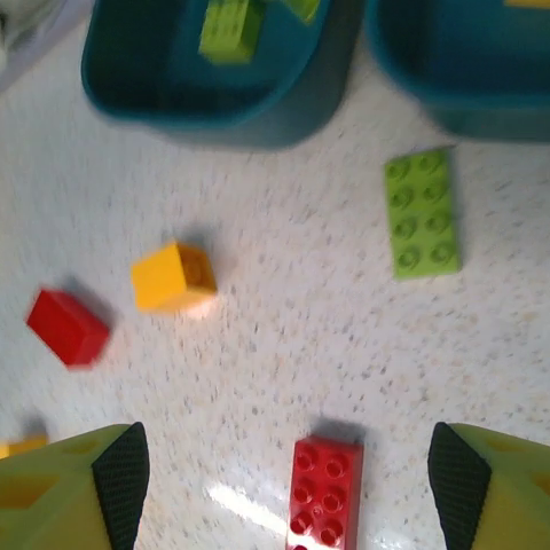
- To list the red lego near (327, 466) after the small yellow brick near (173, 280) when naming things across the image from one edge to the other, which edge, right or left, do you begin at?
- left
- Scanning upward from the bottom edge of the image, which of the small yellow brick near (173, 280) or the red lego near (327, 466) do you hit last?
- the small yellow brick
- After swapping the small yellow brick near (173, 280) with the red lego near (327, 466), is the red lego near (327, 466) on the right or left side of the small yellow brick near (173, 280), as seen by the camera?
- left
